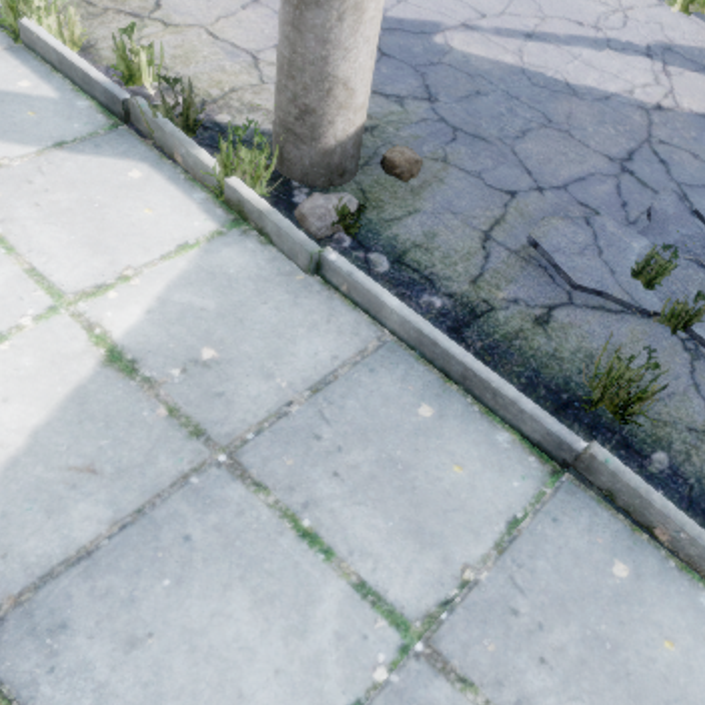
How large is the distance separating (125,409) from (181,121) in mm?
1866

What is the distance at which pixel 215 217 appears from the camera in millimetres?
3371

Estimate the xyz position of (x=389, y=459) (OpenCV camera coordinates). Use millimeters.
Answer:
(154, 440, 2542)

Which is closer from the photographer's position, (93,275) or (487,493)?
(487,493)

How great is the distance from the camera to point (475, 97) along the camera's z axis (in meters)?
4.65

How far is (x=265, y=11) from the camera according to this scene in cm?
498

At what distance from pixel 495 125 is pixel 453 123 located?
1.00 feet

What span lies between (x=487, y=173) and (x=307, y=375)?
2023mm

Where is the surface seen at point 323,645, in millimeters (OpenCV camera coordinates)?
(-93, 967, 2022)

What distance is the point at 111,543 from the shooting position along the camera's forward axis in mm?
2161

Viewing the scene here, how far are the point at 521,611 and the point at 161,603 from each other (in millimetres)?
1241

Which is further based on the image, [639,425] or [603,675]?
[639,425]

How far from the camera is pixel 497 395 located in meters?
2.70

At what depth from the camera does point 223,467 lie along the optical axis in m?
2.42

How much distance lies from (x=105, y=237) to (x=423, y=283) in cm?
154

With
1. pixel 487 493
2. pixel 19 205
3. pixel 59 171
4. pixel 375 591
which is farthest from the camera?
pixel 59 171

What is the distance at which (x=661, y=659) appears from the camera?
6.99ft

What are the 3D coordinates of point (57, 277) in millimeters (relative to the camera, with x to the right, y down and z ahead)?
(-1290, -313, 2938)

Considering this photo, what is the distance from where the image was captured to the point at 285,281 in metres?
3.14

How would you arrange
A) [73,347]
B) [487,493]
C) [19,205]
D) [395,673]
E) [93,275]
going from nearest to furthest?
[395,673]
[487,493]
[73,347]
[93,275]
[19,205]

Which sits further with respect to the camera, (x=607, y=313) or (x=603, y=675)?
(x=607, y=313)

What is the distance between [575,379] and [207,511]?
5.86 feet

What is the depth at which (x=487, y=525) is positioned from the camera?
2401mm
